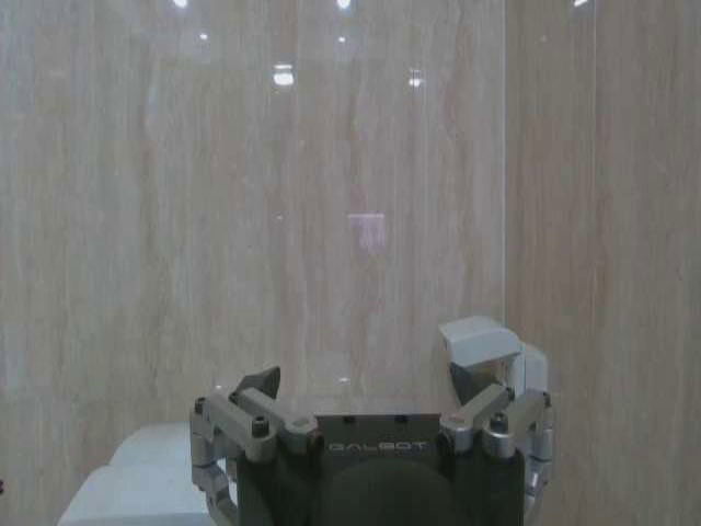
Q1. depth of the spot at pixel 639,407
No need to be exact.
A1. 39 cm

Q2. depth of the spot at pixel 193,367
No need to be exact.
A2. 68 cm

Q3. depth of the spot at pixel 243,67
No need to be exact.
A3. 69 cm

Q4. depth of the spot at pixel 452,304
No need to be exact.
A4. 69 cm

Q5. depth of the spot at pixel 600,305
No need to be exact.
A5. 45 cm

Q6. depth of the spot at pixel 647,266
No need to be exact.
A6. 38 cm

